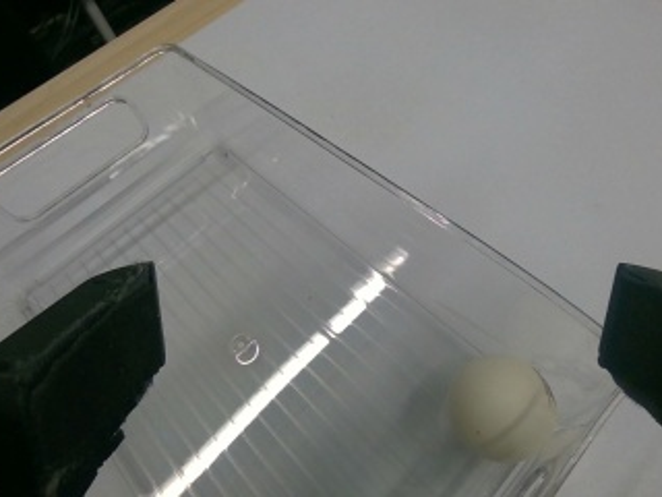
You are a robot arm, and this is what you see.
[INFO] depth to the spot at (650, 114): 10.5 inches
[INFO] distance camera to the spot at (408, 373): 8.3 inches
[INFO] the bin at (214, 187) distance from lens: 11.3 inches
